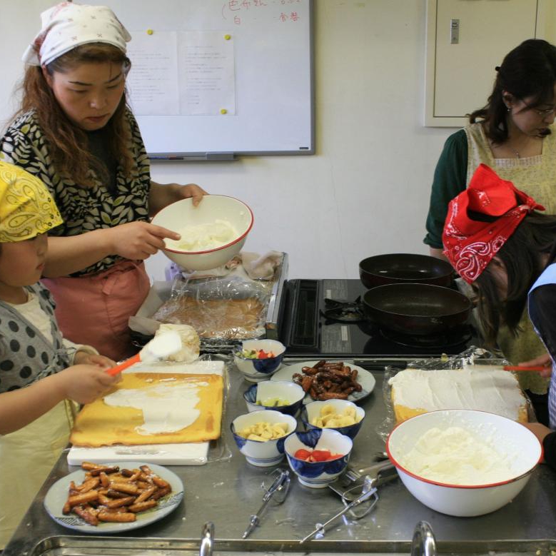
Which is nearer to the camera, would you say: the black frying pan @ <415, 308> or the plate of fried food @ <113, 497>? The plate of fried food.
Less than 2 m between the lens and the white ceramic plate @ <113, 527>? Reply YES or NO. YES.
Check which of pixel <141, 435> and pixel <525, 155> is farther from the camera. Pixel <525, 155>.
